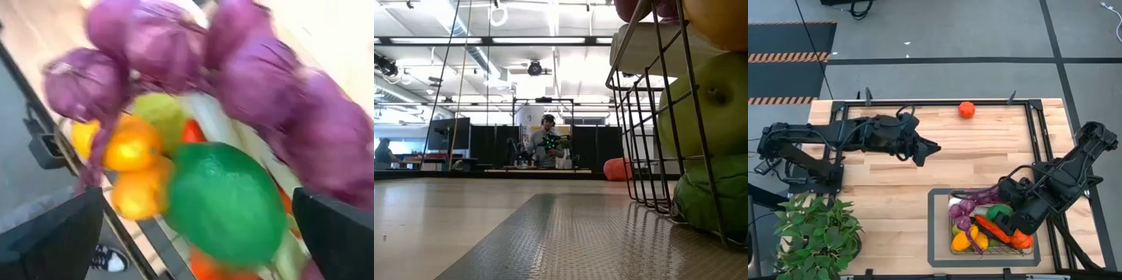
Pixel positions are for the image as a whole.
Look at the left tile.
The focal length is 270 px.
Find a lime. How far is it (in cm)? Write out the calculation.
Location: (224, 202)
Endpoints: (169, 183), (285, 225)
Size in pixels = √((285 - 169)² + (225 - 183)²) = 123 px
Physical size ≈ 7.7 cm
Depth = focal length × physical size / size in pixels = 270 × 7.7 / 123 = 16.9 cm
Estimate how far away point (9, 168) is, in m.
1.475
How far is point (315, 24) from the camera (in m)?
0.317
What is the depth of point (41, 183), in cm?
141.7
